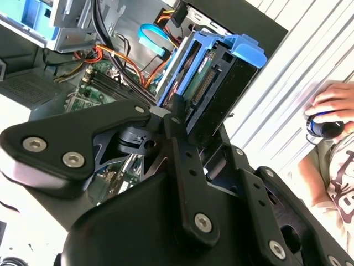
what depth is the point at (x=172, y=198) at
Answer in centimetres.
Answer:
7.5 centimetres
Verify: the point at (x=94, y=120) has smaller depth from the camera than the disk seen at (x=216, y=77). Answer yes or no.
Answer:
yes
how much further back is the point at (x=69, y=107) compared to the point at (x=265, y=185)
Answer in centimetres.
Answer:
34.9 centimetres
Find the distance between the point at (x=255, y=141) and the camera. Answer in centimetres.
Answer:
50.9 centimetres
